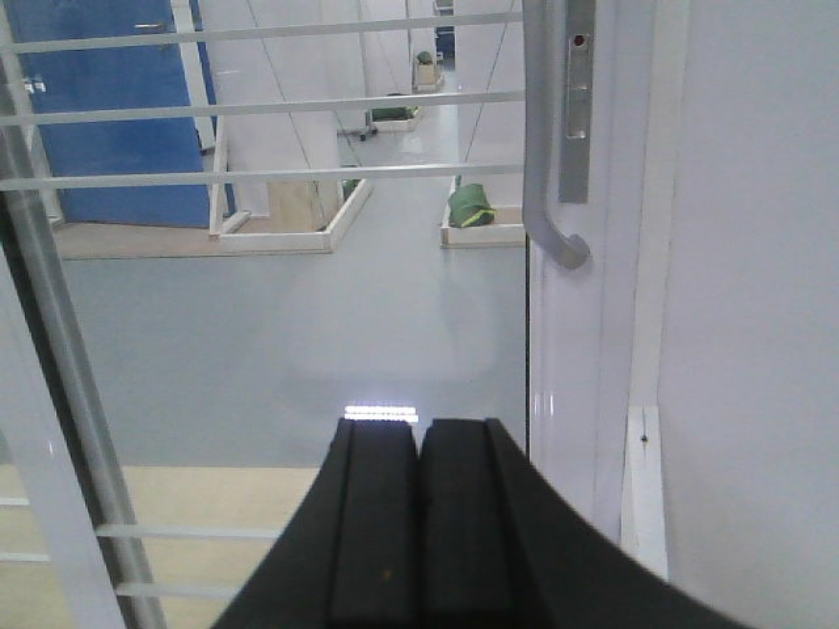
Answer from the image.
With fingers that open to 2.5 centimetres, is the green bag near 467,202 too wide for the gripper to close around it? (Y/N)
Y
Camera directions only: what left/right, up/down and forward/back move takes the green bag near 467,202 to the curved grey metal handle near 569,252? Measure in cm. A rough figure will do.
10 centimetres right, then 5 centimetres down, then 3 centimetres back
